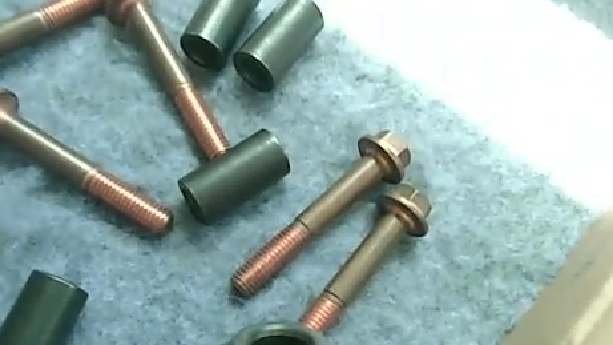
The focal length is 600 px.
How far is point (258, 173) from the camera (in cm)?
19.5
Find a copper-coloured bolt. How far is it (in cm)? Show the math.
Location: (387, 155)
Opposite edges: (255, 294), (401, 137)
Size in the image = sqrt((401 - 255)^2 + (294 - 137)^2) = 214 px
Real size: about 7.2 cm
Distance = focal length * real size / size in the image = 600 * 7.2 / 214 = 20.2 cm
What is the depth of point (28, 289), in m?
0.175
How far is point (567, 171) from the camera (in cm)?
22.5
